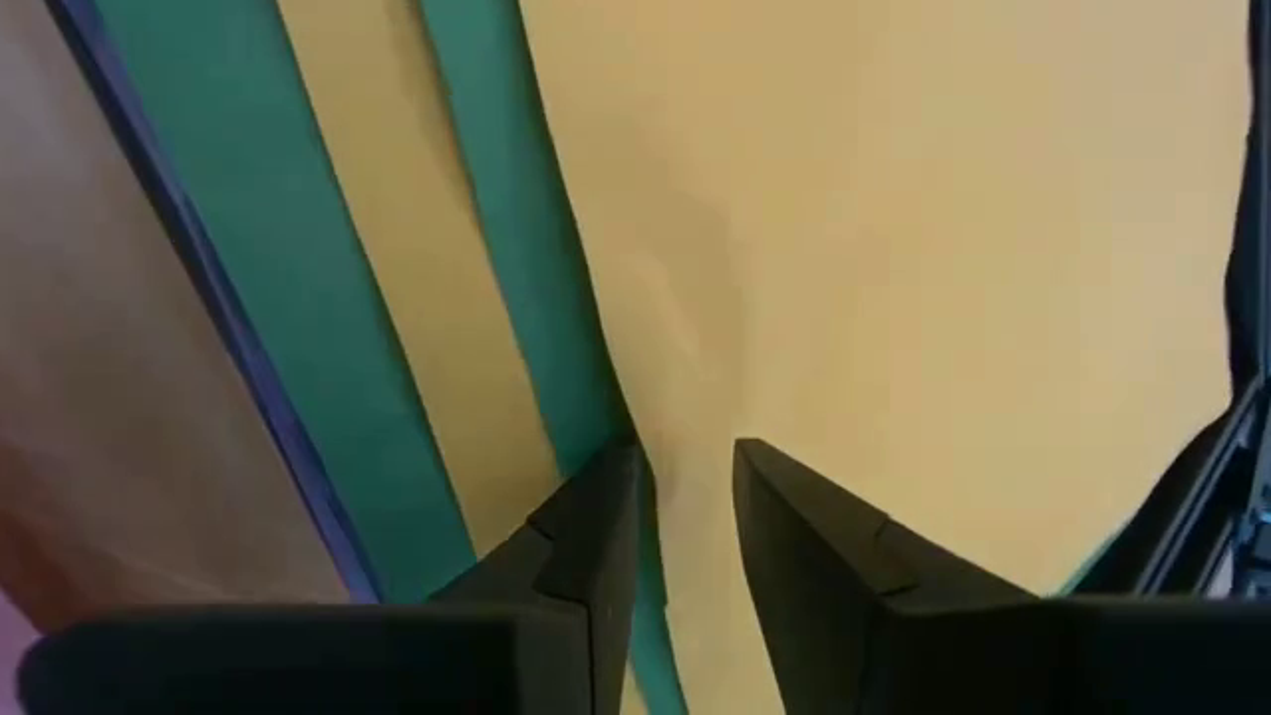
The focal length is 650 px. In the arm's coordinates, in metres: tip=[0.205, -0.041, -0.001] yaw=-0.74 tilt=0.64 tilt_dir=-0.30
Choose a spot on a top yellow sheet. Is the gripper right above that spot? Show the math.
Top yellow sheet: pixel (676, 378)
Going straight down, the gripper lands at: (661, 457)
Error right in the image ≈ 0.003 m
Error up in the image ≈ 0.015 m
Image right, in the arm's axes = (cos(yaw), sin(yaw)) = (cos(-0.74), sin(-0.74)) = (0.738, -0.674)
Image up, in the arm's axes = (-sin(yaw), cos(yaw)) = (0.674, 0.738)
Move = error right * image right + error up * image up = 0.003 * (0.738, -0.674) + 0.015 * (0.674, 0.738) = (0.012, 0.009) m
Goal = tip + move = (0.205, -0.041) + (0.012, 0.009) = (0.217, -0.032) m
Distance to move = sqrt(0.012^2 + 0.009^2) = 0.015 m
Lined up (within 0.02 m)? 0.015 < 0.02, so yes
